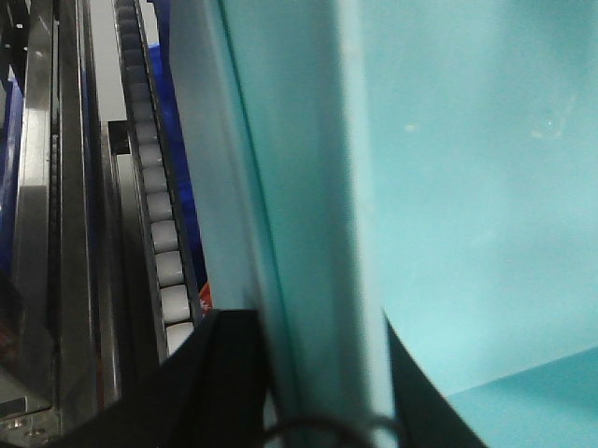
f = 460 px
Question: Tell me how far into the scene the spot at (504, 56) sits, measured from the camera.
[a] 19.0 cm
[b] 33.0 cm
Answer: a

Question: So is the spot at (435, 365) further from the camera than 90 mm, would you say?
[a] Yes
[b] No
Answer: a

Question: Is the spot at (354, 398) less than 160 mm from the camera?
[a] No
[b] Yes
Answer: b

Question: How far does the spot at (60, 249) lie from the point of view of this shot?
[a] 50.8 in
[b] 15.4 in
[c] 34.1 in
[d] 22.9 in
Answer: b

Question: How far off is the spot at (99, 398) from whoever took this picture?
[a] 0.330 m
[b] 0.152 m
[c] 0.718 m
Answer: a

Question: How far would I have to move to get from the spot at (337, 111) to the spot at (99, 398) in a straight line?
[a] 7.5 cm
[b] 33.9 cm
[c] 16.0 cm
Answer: b

